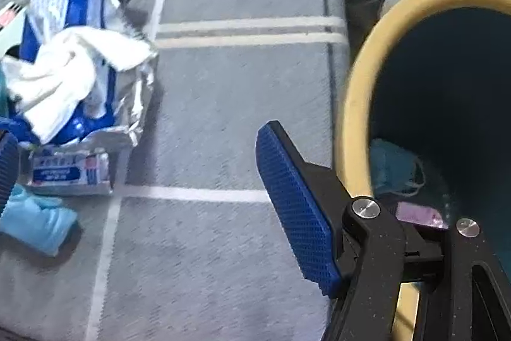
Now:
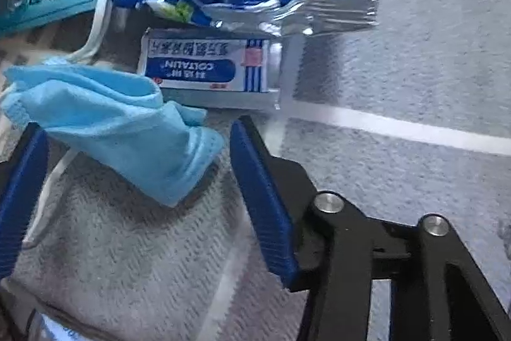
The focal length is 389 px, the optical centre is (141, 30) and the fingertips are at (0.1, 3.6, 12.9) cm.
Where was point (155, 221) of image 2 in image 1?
[50, 266]
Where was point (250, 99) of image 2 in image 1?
[92, 188]
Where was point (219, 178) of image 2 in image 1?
[84, 236]
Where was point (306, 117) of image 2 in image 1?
[133, 195]
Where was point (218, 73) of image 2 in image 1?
[72, 174]
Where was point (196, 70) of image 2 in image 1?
[60, 174]
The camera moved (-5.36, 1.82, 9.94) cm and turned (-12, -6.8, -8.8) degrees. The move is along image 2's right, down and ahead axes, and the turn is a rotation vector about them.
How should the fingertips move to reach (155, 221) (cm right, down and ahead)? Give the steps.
Same point in image 1: (50, 266)
Lens distortion: too large to triangulate
Depth by eye ≈ 13.6 cm
Right of the camera ≈ 0.5 cm
Down from the camera ≈ 7.3 cm
From the fingertips = (right, down, depth) − fingertips = (0.5, 7.3, 13.6) − (0.1, 3.6, 12.9) = (0.4, 3.7, 0.7) cm
If I closed now, would that point be between the fingertips? no
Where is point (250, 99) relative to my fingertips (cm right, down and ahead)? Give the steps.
Same point in image 1: (92, 188)
Lens distortion: too large to triangulate
Depth by eye ≈ 14.1 cm
Right of the camera ≈ 4.1 cm
Down from the camera ≈ 2.6 cm
From the fingertips = (right, down, depth) − fingertips = (4.1, 2.6, 14.1) − (0.1, 3.6, 12.9) = (4.0, -1.0, 1.2) cm
If I closed now, would that point be between the fingertips? maybe
